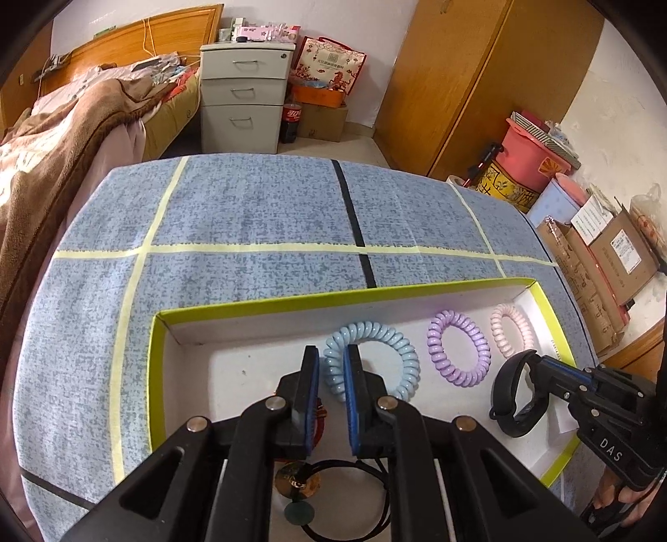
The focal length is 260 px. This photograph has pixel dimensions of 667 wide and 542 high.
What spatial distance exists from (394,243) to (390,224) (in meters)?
0.021

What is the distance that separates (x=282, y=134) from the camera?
1176 mm

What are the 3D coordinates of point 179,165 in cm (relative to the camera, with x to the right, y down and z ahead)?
(-14.6, -11.8, 19.6)

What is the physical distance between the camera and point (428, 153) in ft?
2.980

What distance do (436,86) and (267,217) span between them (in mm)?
1099

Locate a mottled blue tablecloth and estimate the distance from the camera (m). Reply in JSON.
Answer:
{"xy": [250, 209], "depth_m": 0.183}

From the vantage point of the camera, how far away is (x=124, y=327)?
0.111 m

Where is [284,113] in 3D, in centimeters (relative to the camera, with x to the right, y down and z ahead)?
(-22.7, -87.6, 106.4)

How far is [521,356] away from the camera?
13.3cm

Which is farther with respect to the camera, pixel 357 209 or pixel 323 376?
pixel 357 209

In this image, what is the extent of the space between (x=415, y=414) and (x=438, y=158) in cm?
106.2

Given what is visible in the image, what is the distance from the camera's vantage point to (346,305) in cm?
12.7

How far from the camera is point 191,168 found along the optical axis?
0.647 feet

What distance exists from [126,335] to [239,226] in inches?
4.21

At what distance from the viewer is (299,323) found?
12.6 cm

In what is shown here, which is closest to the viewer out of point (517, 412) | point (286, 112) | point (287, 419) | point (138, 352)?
point (287, 419)

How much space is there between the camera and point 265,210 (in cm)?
18.5

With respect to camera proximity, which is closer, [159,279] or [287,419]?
[287,419]
